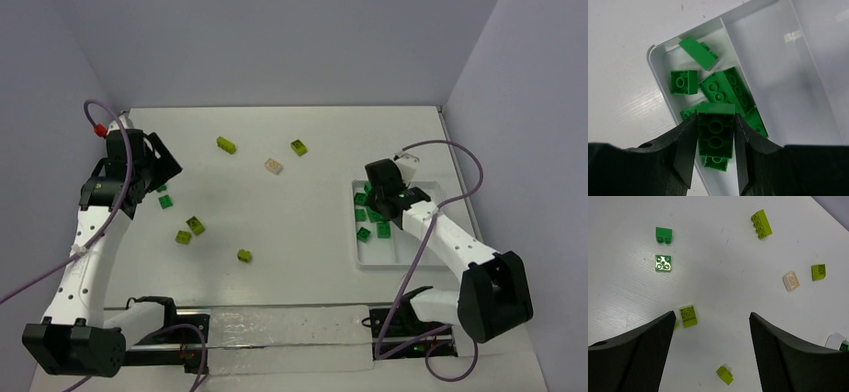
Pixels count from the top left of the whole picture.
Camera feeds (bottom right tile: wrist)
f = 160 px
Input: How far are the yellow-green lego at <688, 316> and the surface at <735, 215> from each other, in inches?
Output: The distance separating the yellow-green lego at <688, 316> and the surface at <735, 215> is roughly 10.8 in.
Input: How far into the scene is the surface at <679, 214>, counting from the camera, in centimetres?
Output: The distance between the lens and the surface at <679, 214> is 35.6 cm.
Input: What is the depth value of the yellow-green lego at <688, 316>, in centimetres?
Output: From where the picture was taken, the yellow-green lego at <688, 316> is about 35.3 cm away.
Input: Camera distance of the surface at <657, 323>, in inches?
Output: From the viewpoint of this photo, the surface at <657, 323> is 4.3 in away.
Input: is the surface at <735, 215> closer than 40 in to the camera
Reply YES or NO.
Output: YES
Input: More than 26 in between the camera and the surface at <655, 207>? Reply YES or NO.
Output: NO
